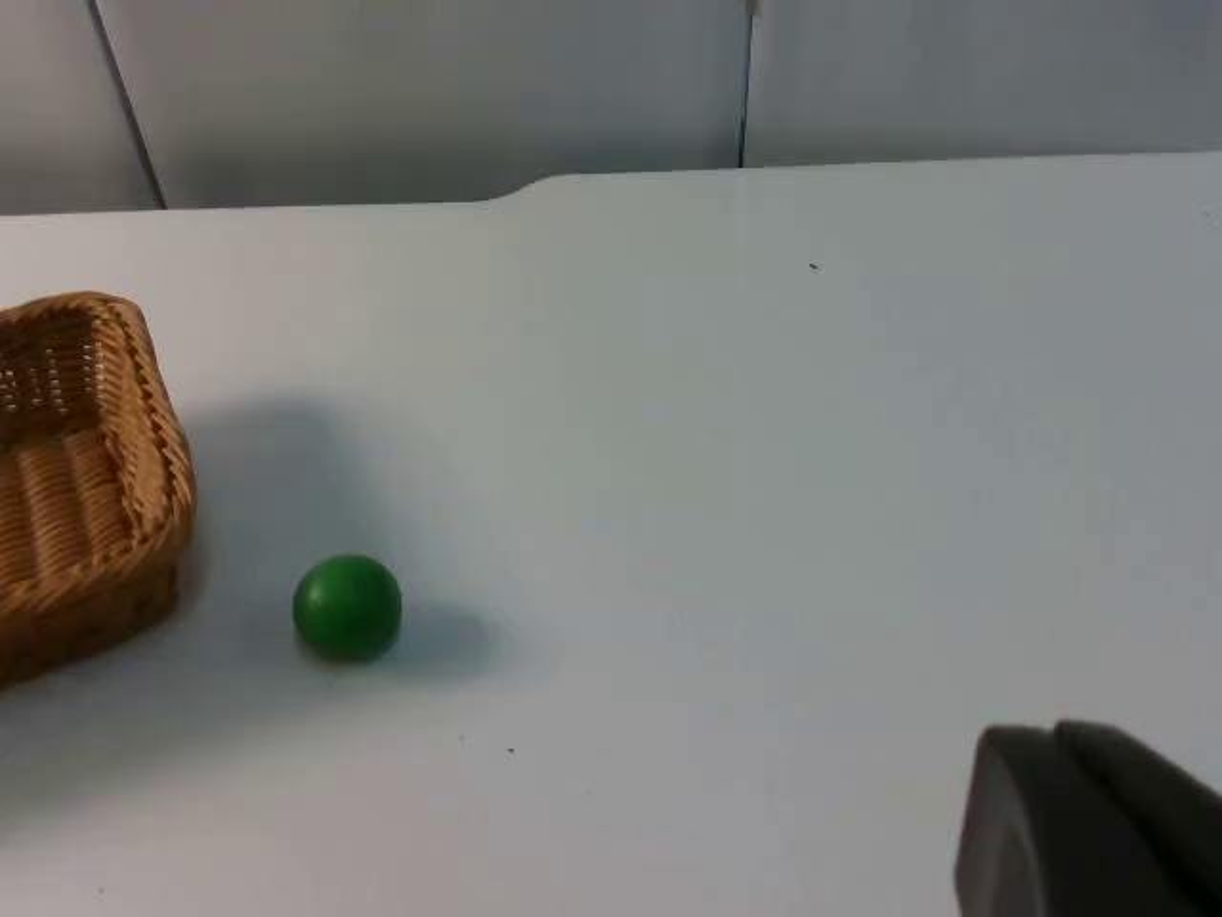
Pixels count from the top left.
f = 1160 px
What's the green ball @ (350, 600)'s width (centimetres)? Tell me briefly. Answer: Best guess: 4.2 cm.
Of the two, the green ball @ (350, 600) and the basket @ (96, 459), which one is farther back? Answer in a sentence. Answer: The basket is more distant.
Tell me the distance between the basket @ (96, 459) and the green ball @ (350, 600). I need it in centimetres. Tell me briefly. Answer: About 17.9 cm.
